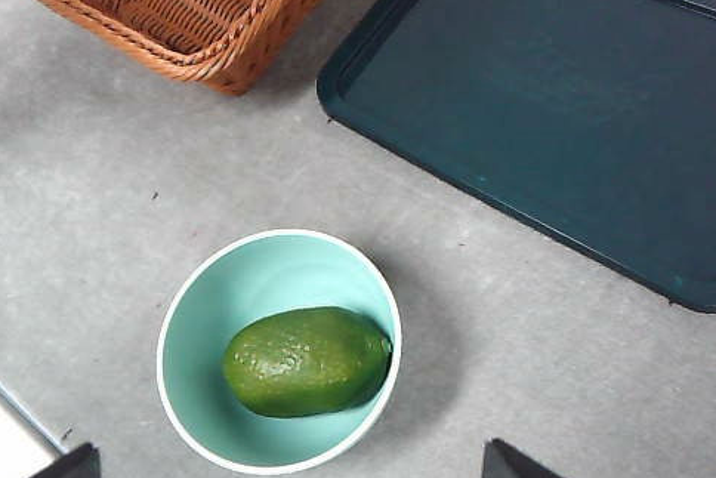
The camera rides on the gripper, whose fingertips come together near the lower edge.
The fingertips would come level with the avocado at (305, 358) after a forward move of 0.176 meters.
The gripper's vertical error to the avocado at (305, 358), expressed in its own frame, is 0.065 meters down.
